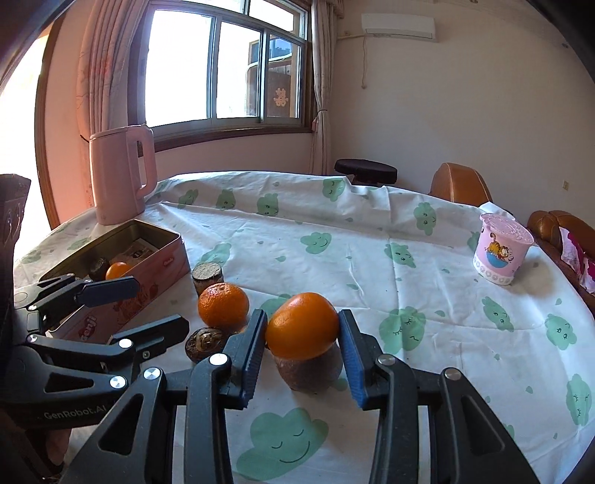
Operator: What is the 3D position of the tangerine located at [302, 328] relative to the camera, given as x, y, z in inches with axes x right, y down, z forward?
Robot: (0.0, 1.3, 4.1)
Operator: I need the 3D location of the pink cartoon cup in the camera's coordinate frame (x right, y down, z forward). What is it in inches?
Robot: (11.2, -0.3, 9.6)
